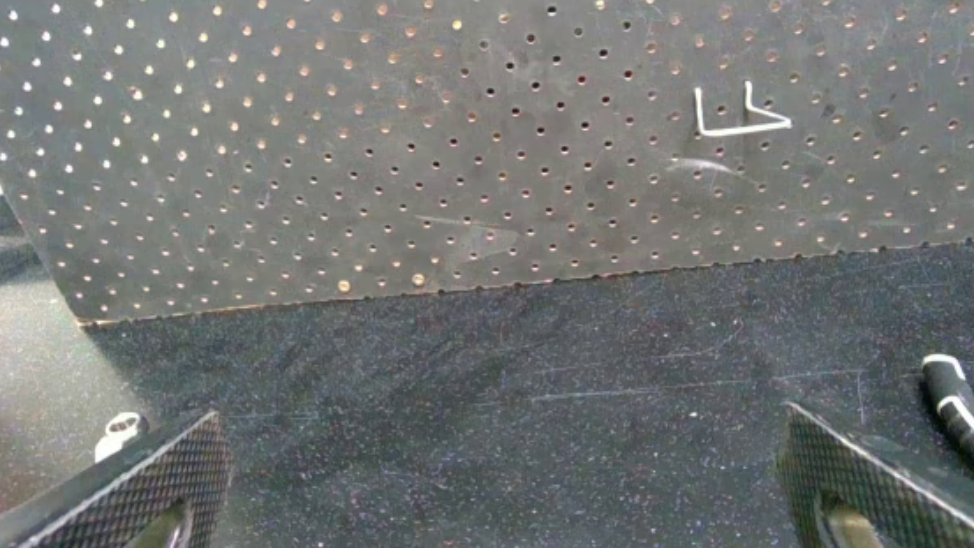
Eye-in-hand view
> Is it a move to the right to line the TCP up with the pegboard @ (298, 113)?
No
> Along the approach direction, how far must the gripper still advance to reach the pegboard (centimeters)? Digits only.
25.6
